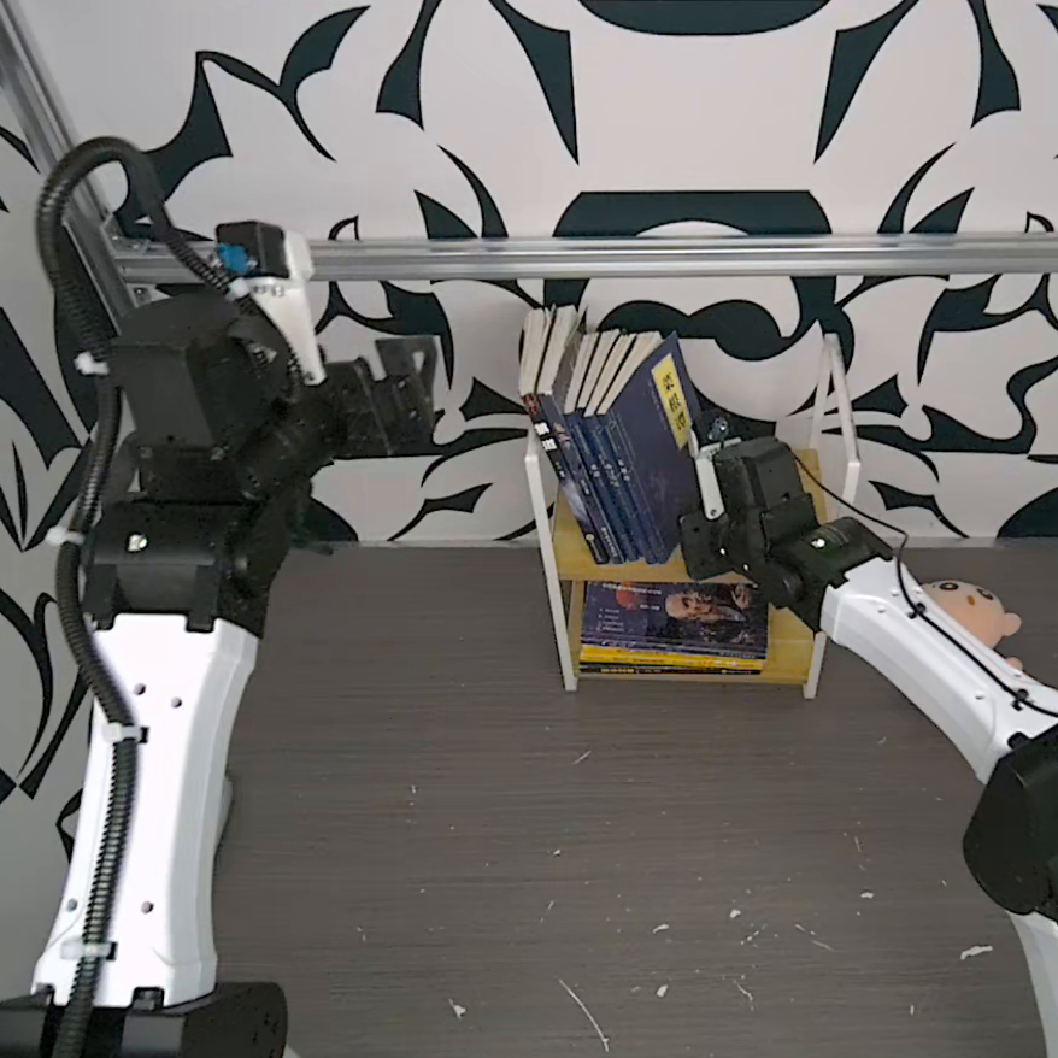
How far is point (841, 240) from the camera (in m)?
0.968
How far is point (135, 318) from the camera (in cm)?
46.7
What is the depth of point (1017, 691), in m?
0.588
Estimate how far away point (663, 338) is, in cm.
88.3
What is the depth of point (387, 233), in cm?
95.3
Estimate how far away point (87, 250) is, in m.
0.936
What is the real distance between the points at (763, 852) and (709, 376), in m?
0.548
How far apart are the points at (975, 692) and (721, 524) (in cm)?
30.3
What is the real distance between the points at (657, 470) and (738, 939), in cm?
46.8
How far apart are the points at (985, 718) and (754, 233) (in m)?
0.617
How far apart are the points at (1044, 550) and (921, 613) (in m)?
0.727
